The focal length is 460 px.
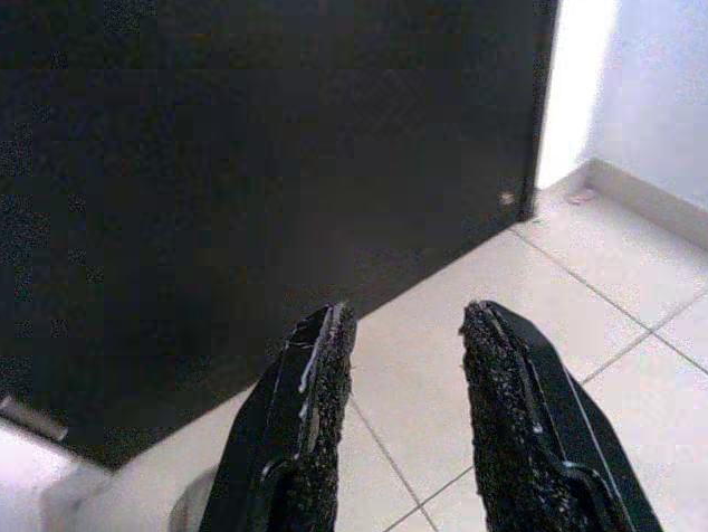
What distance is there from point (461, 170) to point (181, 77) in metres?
0.54

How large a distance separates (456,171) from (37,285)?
0.69 metres

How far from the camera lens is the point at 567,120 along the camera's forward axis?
973 mm

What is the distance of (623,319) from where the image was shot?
35.88 inches

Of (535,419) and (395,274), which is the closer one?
(535,419)

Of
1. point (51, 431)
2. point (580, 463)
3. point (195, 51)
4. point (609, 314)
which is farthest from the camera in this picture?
point (609, 314)

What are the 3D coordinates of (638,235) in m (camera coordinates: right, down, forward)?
(0.636, -0.069, 1.029)

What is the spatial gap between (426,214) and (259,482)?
2.809 feet

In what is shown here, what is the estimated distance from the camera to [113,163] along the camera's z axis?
1.743 feet

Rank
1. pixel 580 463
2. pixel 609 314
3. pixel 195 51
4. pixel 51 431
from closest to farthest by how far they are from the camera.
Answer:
pixel 580 463, pixel 195 51, pixel 51 431, pixel 609 314

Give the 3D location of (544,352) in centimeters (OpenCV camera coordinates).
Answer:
(3.4, 1.5, 8.2)

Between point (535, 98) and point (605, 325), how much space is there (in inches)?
18.18

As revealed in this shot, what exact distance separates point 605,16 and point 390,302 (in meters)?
0.69

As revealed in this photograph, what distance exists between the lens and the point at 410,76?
2.238 ft

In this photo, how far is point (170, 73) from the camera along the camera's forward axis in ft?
1.66

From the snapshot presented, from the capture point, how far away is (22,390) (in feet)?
2.15

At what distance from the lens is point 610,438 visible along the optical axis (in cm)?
6.9

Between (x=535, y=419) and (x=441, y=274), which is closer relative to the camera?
(x=535, y=419)

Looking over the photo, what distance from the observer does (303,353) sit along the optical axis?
87mm

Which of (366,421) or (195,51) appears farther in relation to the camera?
(366,421)

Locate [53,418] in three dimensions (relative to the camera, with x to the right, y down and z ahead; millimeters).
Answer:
(-469, 237, 719)

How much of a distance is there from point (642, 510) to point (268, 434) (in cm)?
5.3

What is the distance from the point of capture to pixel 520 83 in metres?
0.83
